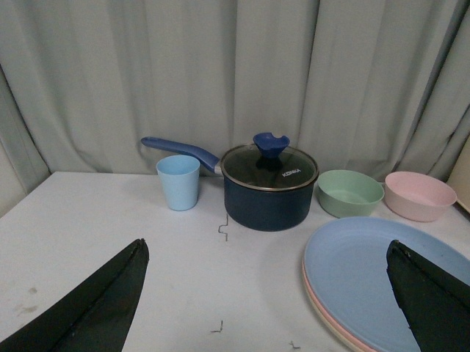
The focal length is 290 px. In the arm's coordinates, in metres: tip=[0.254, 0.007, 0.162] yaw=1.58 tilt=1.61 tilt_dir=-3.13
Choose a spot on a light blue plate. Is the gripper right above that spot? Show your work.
Light blue plate: at (345, 256)
Spot straight below the gripper: below the image
Offset right in the image ~ 0.165 m
Offset up in the image ~ 0.254 m
Image right, in the arm's axes = (cos(yaw), sin(yaw)) = (cos(1.58), sin(1.58)) = (-0.009, 1.000)
Image up, in the arm's axes = (-sin(yaw), cos(yaw)) = (-1.000, -0.009)
Move = offset right * image right + offset up * image up = 0.165 * (-0.009, 1.000) + 0.254 * (-1.000, -0.009) = (-0.255, 0.163) m
Target = tip + move = (0.254, 0.007) + (-0.255, 0.163) = (-0.001, 0.170) m
Distance to move = sqrt((-0.255)**2 + 0.163**2) = 0.303 m
Lined up (within 0.02 m)? 0.303 >= 0.02, so no
